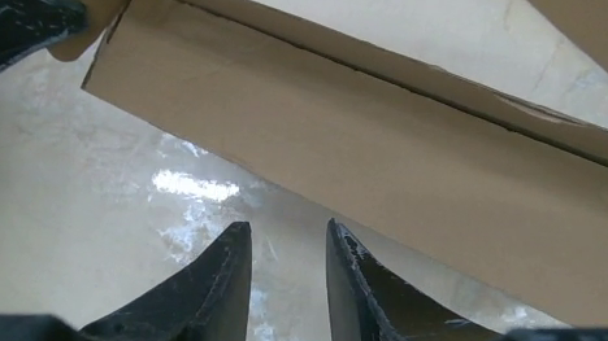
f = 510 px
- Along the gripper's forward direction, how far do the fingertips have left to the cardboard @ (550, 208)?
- ~1.2 in.
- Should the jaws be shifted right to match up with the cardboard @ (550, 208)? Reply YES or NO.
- YES.
